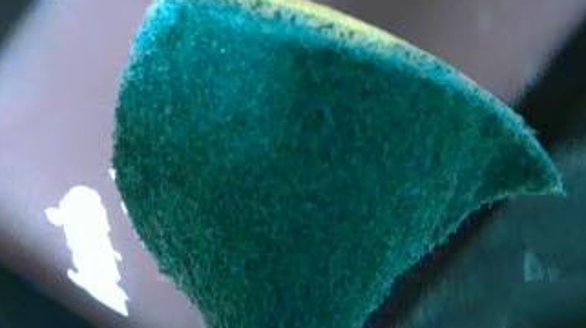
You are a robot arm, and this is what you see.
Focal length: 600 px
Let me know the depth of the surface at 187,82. About 6.5 cm
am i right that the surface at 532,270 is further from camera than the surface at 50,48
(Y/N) Y
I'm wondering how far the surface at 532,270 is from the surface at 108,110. About 19.4 cm
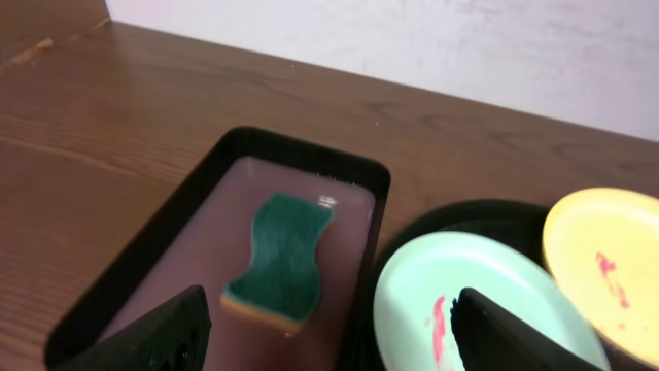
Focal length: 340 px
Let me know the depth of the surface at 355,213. About 36.1 cm
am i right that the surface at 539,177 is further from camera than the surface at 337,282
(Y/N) Y
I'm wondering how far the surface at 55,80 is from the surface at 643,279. About 75.4 cm
